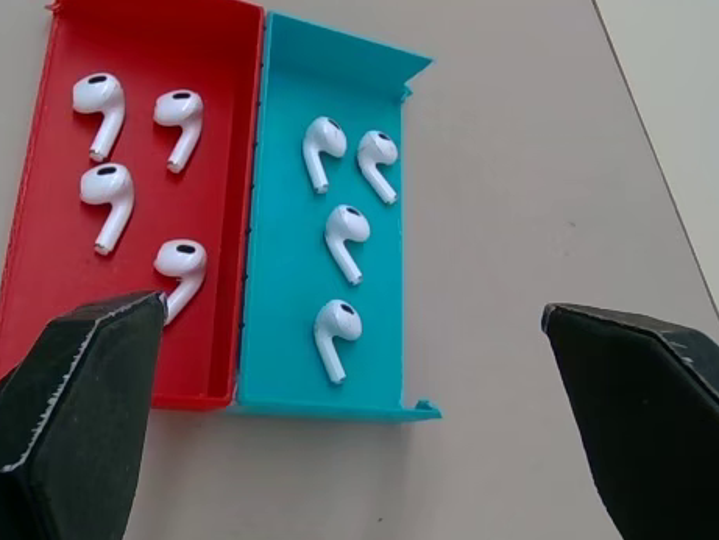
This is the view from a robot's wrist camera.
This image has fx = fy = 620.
(1) Say the depth of the spot at pixel (x=627, y=66).
(A) 35.6 centimeters
(B) 10.5 centimeters
(C) 19.4 centimeters
Solution: (A)
(2) Say the depth of the spot at pixel (x=417, y=397).
(A) 51.0 centimeters
(B) 23.5 centimeters
(C) 10.8 centimeters
Solution: (B)
(3) Say the depth of the spot at pixel (x=214, y=277).
(A) 47.3 centimeters
(B) 21.3 centimeters
(C) 31.8 centimeters
Solution: (B)
(4) Say the depth of the spot at pixel (x=371, y=436).
(A) 22.4 centimeters
(B) 10.4 centimeters
(C) 103.9 centimeters
(D) 48.3 centimeters
Solution: (A)
(5) Say the depth of the spot at pixel (x=423, y=102).
(A) 28.2 centimeters
(B) 15.6 centimeters
(C) 8.6 centimeters
(D) 4.8 centimeters
Solution: (A)
(6) Say the depth of the spot at pixel (x=644, y=86).
(A) 61.2 centimeters
(B) 104.9 centimeters
(C) 35.7 centimeters
Solution: (C)
